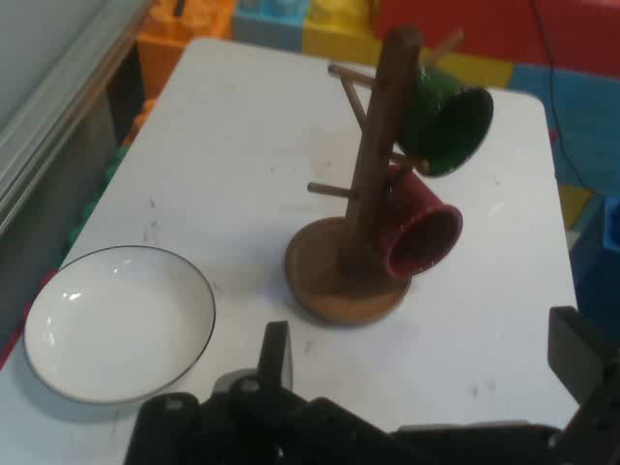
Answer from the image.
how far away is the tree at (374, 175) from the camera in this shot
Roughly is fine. 55 cm
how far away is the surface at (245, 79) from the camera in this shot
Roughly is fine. 92 cm
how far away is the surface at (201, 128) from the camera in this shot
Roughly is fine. 83 cm
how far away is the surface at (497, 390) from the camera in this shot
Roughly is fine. 62 cm
